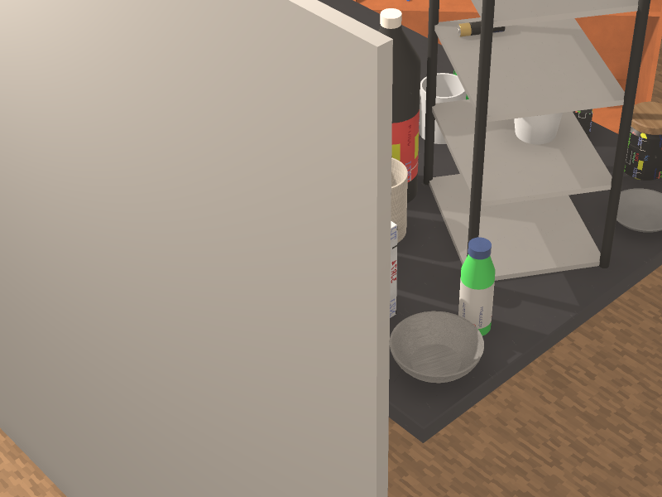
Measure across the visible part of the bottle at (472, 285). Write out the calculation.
Actual size ≈ 4.4 cm
Edges: (460, 285), (493, 287)
Size in the image = √((493 − 460)² + (287 − 285)²) = 33 px
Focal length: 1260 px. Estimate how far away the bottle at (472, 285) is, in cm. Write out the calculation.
Distance from the camera = focal length × actual size ÷ size in the image = 1260 × 4.4 ÷ 33 = 168.0 cm
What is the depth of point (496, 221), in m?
1.899
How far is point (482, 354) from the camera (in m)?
1.641
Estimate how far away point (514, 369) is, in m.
1.694
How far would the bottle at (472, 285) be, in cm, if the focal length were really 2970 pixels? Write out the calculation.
Distance from the camera = focal length × actual size ÷ size in the image = 2970 × 4.4 ÷ 33 = 396.0 cm
